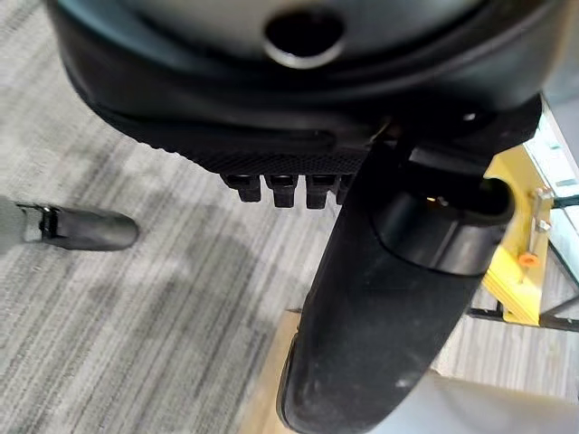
point <279, 335> camera depth: 0.59 meters.
camera range to point <9, 306>: 0.41 meters.
point <100, 208> observed depth: 0.48 meters.
point <182, 284> camera distance: 0.52 meters.
closer: point <33, 289> or point <439, 306>: Point <439, 306>.
